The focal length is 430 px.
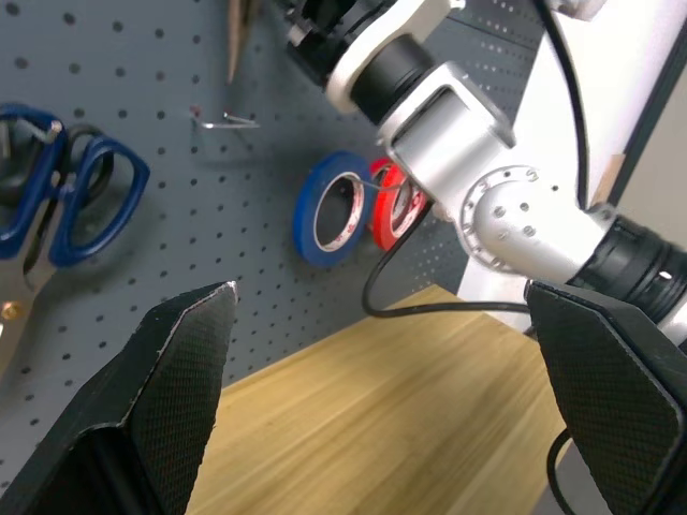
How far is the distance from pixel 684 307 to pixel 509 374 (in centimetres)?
38.2

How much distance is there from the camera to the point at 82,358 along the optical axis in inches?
13.01

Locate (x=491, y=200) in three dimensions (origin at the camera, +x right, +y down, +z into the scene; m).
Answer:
(0.078, -0.031, 0.223)

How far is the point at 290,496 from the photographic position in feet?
1.172

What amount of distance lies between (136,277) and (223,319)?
26.6 cm

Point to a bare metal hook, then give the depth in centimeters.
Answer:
(227, 119), 31.8 centimeters

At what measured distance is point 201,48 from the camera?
0.282m

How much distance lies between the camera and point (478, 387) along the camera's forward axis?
20.63 inches

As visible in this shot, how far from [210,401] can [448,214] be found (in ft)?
0.615

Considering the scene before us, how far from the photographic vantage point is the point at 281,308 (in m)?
0.475

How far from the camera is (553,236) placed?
0.714 ft

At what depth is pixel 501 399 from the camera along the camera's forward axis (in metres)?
0.516

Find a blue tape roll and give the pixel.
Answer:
(334,206)

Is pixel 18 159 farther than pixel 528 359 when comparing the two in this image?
No

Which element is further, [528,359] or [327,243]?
[528,359]

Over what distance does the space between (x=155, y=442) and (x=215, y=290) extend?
37mm

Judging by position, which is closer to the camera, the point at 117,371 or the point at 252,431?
the point at 117,371

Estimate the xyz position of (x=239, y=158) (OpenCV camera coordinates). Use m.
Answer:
(-0.083, -0.082, 0.342)

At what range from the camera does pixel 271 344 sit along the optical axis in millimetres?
476
